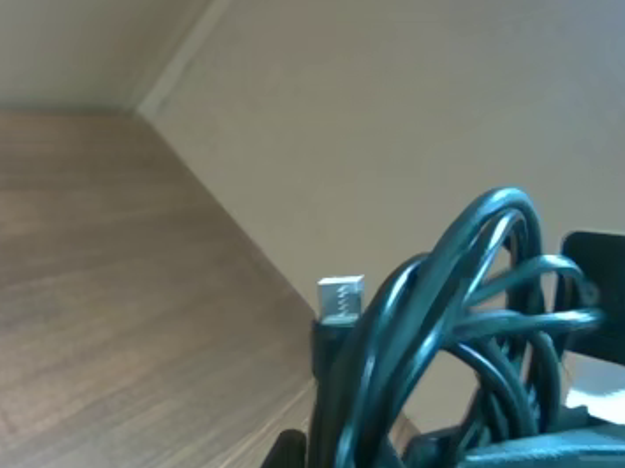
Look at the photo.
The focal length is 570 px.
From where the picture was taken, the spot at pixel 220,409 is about 622 mm away.
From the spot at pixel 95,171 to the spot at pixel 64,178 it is 58 mm.
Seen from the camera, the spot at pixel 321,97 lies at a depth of 841 mm.
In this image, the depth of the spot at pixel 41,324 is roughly 552 mm.
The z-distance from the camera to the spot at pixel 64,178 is 727 mm.
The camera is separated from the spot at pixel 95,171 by 780 mm.
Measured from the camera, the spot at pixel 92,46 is 787 mm away.
